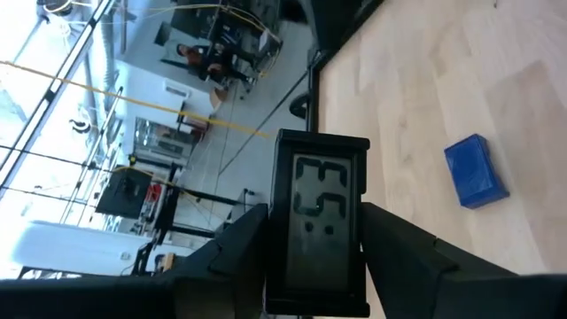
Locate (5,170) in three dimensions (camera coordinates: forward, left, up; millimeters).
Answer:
(3437, 3387, -96)

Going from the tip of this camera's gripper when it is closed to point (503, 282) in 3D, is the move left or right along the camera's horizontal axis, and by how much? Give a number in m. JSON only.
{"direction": "right", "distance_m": 0.023}

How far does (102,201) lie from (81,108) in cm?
210.6

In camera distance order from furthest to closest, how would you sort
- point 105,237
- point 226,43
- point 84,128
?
point 226,43 → point 84,128 → point 105,237

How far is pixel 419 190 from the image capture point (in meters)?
0.322

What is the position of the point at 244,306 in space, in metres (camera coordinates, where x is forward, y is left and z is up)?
(0.069, 0.010, -0.035)

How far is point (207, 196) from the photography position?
3.524 metres

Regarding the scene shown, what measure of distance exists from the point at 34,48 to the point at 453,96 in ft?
17.492

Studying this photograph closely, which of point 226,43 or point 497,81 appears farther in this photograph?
point 226,43

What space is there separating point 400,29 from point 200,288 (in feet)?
1.602

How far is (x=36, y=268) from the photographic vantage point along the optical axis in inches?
126.14

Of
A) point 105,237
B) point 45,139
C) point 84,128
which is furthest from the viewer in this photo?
point 84,128

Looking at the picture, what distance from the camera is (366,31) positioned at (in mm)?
524

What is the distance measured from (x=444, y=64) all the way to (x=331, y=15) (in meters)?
0.238

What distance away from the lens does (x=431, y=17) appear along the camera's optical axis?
1.254 ft

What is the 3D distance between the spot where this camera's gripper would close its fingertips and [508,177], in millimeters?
225

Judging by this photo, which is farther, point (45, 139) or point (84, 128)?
point (84, 128)

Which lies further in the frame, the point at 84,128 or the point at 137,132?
the point at 137,132

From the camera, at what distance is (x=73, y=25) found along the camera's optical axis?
426.5 cm

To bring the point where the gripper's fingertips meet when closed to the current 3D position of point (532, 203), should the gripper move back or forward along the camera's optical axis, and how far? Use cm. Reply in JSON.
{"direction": "forward", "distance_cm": 11.4}

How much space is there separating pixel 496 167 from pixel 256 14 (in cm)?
503.6

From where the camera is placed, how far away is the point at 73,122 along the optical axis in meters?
4.078

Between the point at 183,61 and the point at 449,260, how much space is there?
568.1 cm

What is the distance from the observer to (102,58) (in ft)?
15.261

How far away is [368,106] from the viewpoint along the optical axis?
0.455 meters

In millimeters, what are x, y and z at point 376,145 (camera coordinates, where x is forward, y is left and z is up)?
(409, -130, 24)

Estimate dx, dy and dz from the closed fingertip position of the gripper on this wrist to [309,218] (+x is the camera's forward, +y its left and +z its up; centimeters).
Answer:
(-0.9, 0.2, 0.0)
